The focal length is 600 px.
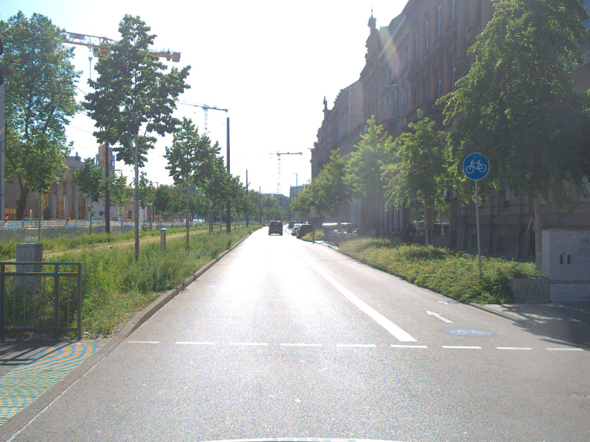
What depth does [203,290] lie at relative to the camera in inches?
543

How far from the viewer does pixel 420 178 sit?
24.9 metres

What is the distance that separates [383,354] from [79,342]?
3.81m

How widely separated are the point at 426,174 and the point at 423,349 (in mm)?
16940

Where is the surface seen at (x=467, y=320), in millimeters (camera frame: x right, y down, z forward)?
(2917, 1607, 10182)

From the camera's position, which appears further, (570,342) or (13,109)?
(13,109)

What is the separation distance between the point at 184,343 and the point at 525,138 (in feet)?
29.7

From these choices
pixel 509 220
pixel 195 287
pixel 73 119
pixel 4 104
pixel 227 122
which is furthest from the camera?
pixel 73 119

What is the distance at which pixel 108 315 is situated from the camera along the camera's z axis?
891 centimetres

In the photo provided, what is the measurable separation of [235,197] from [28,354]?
1865 inches

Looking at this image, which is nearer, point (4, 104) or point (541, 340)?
point (541, 340)

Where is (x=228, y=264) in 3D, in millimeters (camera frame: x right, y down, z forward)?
(-2512, 1543, 22210)

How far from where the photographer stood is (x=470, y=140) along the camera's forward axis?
14054mm

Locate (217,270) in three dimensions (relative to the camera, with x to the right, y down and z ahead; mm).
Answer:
(-2532, 1539, 19332)

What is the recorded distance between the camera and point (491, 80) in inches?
556

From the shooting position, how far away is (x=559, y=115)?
13300 mm

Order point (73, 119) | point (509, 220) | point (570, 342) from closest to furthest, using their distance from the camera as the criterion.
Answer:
point (570, 342) < point (509, 220) < point (73, 119)

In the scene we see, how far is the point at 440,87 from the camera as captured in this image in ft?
123

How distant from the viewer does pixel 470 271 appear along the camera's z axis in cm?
1411

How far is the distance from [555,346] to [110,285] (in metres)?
7.59

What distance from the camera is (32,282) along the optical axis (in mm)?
9452

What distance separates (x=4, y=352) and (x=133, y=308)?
3060mm

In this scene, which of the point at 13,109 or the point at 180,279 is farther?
the point at 13,109
